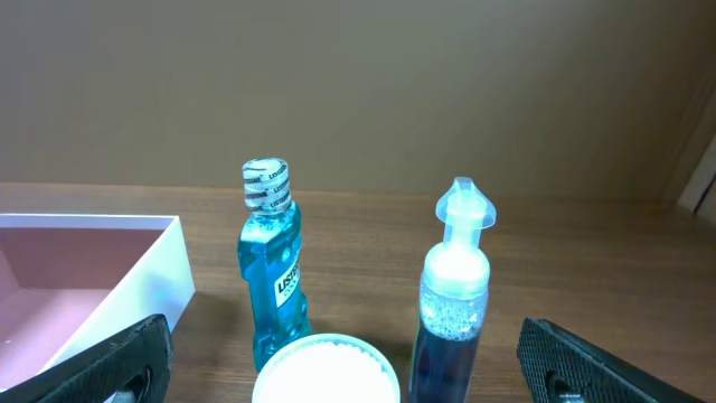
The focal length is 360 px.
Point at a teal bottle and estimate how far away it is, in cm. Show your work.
Position in the image: (270, 240)
Endpoints: (240, 266), (299, 261)
Apparent span = sqrt((299 - 240)^2 + (266 - 261)^2) = 59 px
Physical span ≈ 4.3 cm
Depth = focal length * physical span / apparent span = 360 * 4.3 / 59 = 26.2 cm
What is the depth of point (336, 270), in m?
0.435
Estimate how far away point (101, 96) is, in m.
0.579
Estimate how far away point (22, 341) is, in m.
0.326
